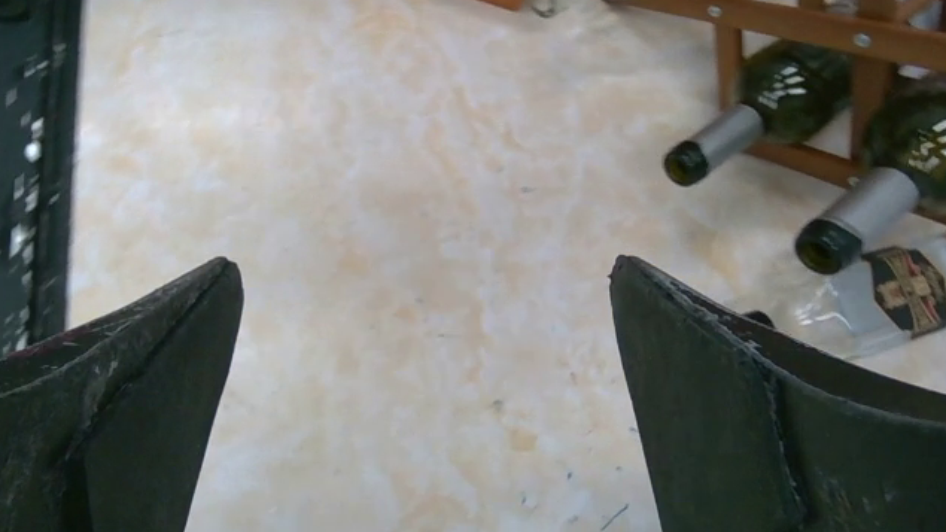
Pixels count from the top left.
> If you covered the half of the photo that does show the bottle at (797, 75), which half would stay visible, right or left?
Left
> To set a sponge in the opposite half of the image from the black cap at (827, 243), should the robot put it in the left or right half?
Left
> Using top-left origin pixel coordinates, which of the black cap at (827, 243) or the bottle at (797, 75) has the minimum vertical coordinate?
The bottle
